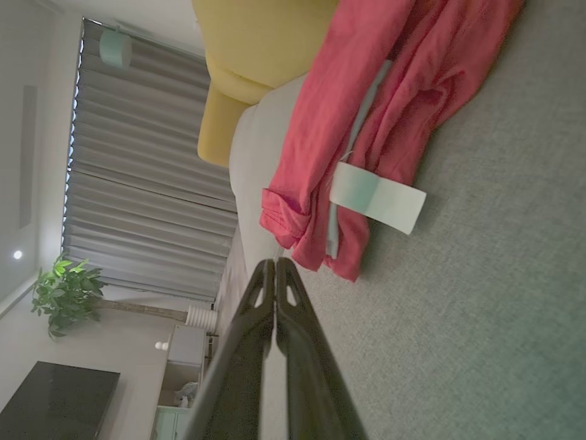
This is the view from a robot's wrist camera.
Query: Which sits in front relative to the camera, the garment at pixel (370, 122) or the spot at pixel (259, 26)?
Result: The garment at pixel (370, 122)
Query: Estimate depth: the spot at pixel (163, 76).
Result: Approx. 3.21 m
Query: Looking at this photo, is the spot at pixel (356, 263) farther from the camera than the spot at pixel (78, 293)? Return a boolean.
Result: False
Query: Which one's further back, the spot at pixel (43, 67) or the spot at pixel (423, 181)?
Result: The spot at pixel (43, 67)
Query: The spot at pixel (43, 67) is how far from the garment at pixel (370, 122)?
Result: Approx. 3.96 m
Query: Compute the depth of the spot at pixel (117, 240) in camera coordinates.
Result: Approx. 3.61 m
